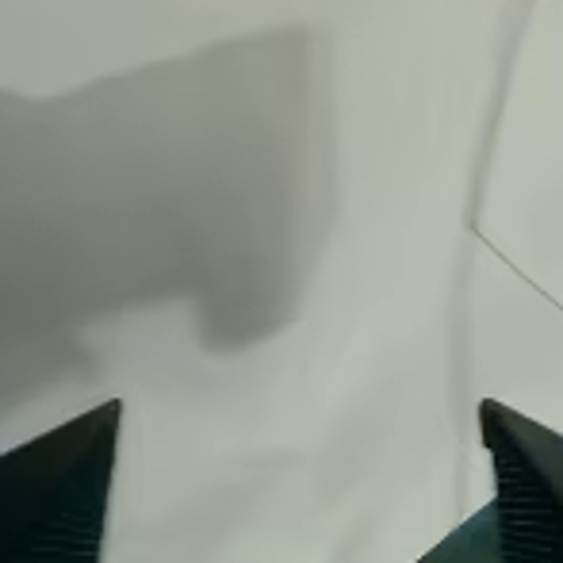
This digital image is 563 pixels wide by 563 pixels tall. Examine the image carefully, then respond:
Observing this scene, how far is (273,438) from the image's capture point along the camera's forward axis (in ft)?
0.776

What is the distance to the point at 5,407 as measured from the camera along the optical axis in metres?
0.195

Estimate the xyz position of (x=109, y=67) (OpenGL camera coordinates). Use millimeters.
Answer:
(-36, 45, -194)

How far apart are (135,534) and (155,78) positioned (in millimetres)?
106

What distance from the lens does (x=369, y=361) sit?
25.0 cm

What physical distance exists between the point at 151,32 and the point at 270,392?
93 millimetres

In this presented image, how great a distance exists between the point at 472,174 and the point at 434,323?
4.3 cm

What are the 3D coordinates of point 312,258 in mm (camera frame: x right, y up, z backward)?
(8, 6, -233)

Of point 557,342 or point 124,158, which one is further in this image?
point 557,342

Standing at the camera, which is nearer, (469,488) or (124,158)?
(124,158)

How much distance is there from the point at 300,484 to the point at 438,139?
0.327 feet

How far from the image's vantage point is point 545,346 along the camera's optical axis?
289 millimetres

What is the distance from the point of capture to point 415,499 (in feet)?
0.882

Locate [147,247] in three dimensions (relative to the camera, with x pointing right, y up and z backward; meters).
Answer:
(-0.030, 0.008, -0.206)

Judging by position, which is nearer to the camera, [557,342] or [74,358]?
[74,358]

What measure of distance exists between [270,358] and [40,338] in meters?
0.060

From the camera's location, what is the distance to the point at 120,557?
0.217 metres

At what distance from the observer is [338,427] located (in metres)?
0.248

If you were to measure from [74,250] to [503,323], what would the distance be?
138 mm

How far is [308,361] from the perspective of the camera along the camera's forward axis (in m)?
0.238

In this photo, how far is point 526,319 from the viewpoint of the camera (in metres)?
0.282
